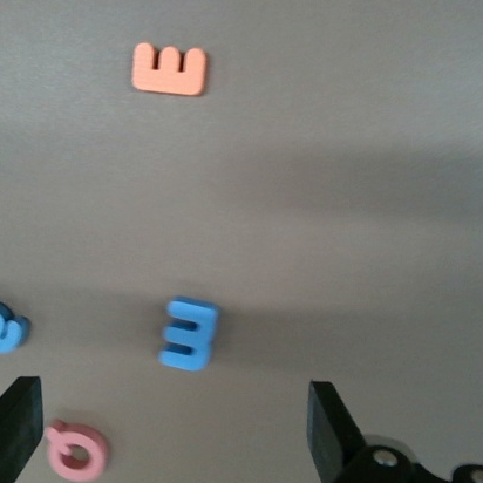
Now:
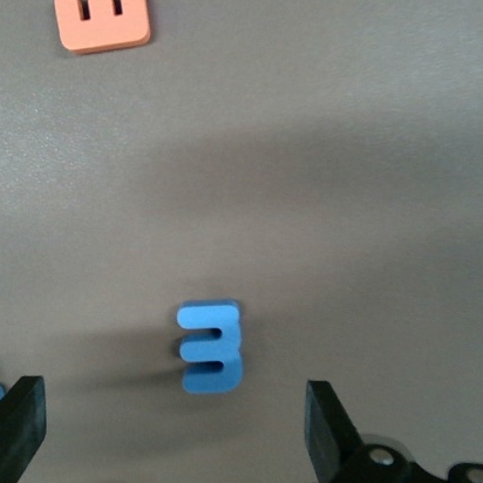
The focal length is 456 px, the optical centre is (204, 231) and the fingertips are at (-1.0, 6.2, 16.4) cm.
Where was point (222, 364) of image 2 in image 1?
[194, 350]
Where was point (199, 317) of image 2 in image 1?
[185, 310]
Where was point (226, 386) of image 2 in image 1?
[194, 366]
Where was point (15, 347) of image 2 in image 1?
[43, 295]
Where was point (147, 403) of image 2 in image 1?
[129, 363]
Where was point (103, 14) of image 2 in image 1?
[170, 68]
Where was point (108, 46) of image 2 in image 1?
[167, 93]
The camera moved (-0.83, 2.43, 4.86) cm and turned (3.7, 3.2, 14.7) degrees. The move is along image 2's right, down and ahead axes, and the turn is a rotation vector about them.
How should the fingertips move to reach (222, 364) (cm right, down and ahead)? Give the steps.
Match in image 1: (194, 350)
Lens distortion: small
Without the rotation = (194, 350) rotated by (-3.7, -3.2, -14.7) degrees = (203, 384)
Disparity in y = 384 - 364 = 20 px
Pixels from centre = 384 - 231 = 153 px
Depth = (focal length * move down - pixels from centre * move ahead) / disparity = (456 * 2.43 - 153 * 4.86) / 20 = (1108.08 - 743.58) / 20 = 364.5 / 20 = 18.2 cm
Right of the camera = (x - centre x) * depth / focal length = (222 - 204) * 18.2 / 456 = 0.7 cm
Down from the camera = (y - centre y) * depth / focal length = (364 - 231) * 18.2 / 456 = 5.3 cm
Offset = (right, down, depth) - fingertips = (0.7, 5.3, 18.2) - (-1.0, 6.2, 16.4) = (1.7, -0.9, 1.8) cm
Between the fingers? no
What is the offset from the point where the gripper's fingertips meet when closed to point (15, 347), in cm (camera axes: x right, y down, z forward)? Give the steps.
Match in image 1: (43, 295)
Lens distortion: small
Without the rotation = (43, 295) rotated by (-3.7, -3.2, -14.7) degrees = (38, 370)
Disparity in x = 38 - 15 = 23 px
Pixels from centre = 38 - 204 = -166 px
Depth = (focal length * move right - pixels from centre * move ahead) / disparity = (456 * (-0.83) - (-166) * 4.86) / 23 = (-378.48 - (-806.76)) / 23 = 428.28 / 23 = 18.6 cm
Right of the camera = (x - centre x) * depth / focal length = (15 - 204) * 18.6 / 456 = -7.7 cm
Down from the camera = (y - centre y) * depth / focal length = (347 - 231) * 18.6 / 456 = 4.7 cm
Offset = (right, down, depth) - fingertips = (-7.7, 4.7, 18.6) - (-1.0, 6.2, 16.4) = (-6.7, -1.5, 2.2) cm
Between the fingers? no
